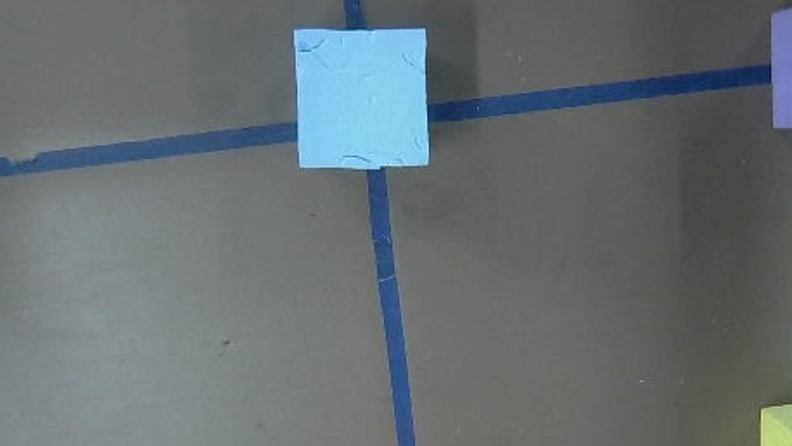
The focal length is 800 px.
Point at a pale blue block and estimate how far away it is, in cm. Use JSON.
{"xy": [362, 76], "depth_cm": 36.0}
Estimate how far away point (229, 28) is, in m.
0.408
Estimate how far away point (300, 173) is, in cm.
42.7
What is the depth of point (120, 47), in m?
0.409
